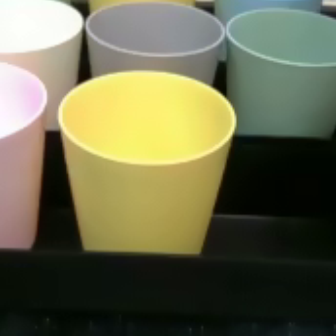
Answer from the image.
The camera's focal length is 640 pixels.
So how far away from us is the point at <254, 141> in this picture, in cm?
Around 33.2 cm
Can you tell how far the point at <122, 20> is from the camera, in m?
Around 0.365 m
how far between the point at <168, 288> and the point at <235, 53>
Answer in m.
Around 0.131 m
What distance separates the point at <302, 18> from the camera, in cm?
Around 36.8 cm
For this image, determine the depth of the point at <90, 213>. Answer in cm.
Around 26.5 cm
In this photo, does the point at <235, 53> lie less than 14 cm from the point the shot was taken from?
Nope
